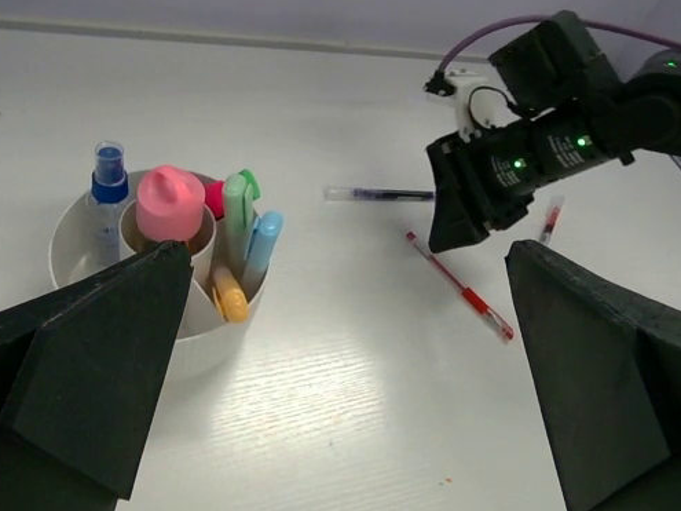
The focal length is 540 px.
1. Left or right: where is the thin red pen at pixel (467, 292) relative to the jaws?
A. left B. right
B
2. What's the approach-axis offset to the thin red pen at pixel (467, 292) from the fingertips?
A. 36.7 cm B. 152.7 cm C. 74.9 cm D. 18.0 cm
D
